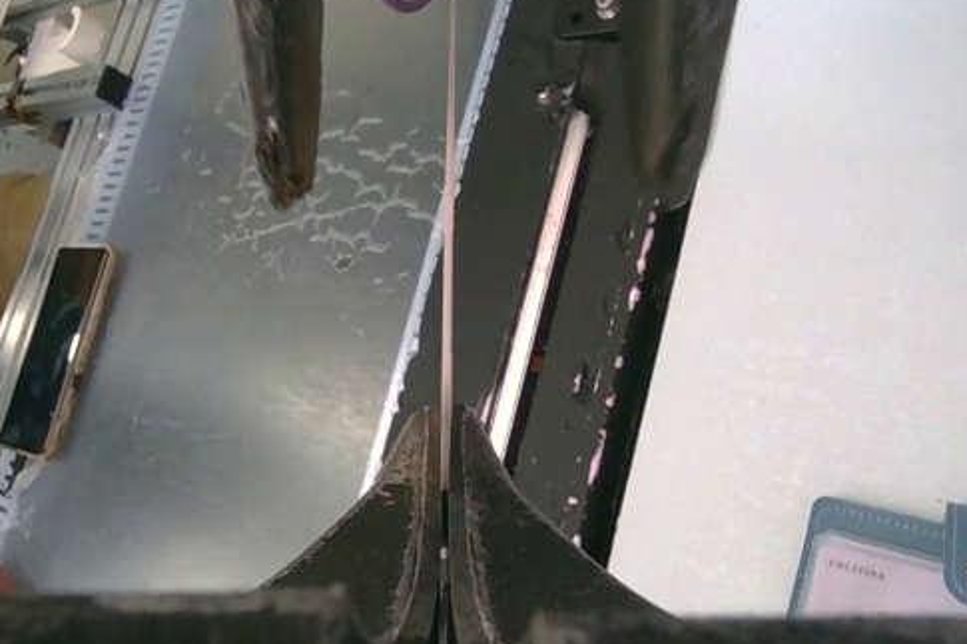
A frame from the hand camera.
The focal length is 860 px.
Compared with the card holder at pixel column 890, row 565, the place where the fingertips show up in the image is higher.
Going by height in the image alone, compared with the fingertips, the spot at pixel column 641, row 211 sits higher.
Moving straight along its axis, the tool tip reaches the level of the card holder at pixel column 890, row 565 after 41 millimetres.
